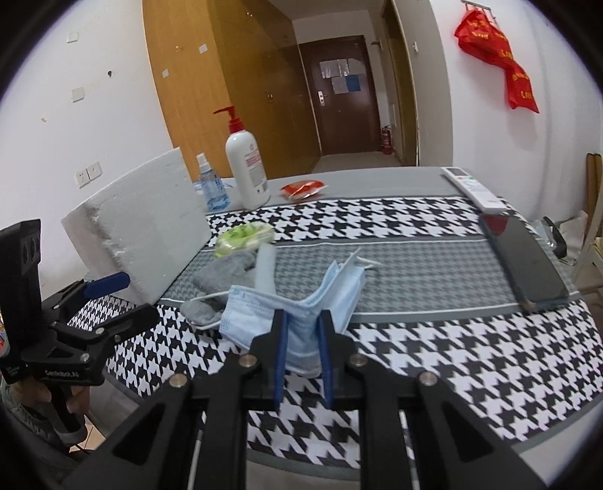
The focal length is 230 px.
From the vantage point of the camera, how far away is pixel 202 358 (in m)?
0.18

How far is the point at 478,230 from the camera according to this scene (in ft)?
0.79

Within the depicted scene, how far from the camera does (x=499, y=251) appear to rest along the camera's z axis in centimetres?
18.9

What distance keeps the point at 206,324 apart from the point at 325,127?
389.7cm

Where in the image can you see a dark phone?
(524, 260)

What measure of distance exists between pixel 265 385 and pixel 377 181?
1.403 feet

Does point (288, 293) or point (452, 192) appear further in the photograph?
point (452, 192)

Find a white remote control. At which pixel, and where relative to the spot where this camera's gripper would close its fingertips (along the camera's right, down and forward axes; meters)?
[471,189], offset (0.279, -0.148, 0.165)

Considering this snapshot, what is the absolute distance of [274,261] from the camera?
255 mm

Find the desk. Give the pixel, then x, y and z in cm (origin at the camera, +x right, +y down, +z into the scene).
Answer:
(433, 339), at (10.3, 6.5, 15.2)

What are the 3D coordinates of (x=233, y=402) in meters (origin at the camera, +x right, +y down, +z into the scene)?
(-0.020, 0.043, 0.057)

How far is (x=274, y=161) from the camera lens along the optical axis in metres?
1.86

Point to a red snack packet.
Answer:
(302,189)

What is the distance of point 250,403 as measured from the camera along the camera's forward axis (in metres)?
0.06

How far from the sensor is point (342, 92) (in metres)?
2.93

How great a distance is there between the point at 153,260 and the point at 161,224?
5.0cm

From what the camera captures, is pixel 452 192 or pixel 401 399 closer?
pixel 401 399

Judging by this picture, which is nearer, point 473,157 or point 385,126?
point 473,157

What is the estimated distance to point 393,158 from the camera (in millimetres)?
3008

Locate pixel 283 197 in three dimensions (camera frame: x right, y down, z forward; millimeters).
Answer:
(-35, -114, 438)

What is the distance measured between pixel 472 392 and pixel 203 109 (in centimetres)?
173.8
